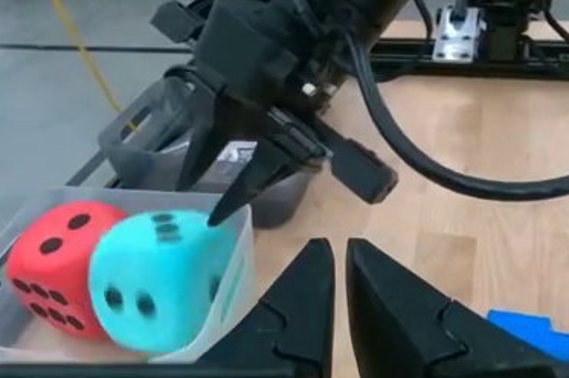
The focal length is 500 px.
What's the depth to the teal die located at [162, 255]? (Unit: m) I'd say 0.318 metres.
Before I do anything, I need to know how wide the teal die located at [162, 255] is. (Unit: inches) Roughly 3.4 inches.
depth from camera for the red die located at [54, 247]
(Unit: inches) That's 14.0 inches.
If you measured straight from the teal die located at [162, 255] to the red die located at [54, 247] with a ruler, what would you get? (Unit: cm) Roughly 9.6 centimetres in a straight line.
